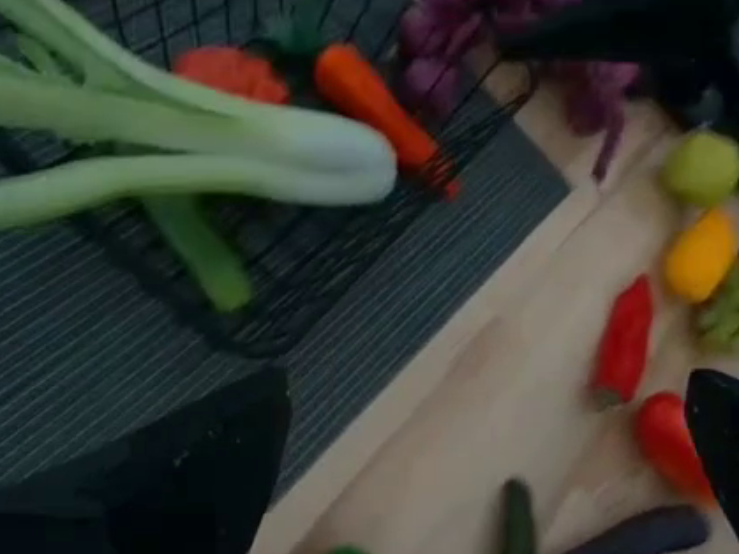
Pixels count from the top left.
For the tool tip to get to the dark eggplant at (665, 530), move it 6.4 inches to the right, 10.5 inches down and 10.3 inches forward.
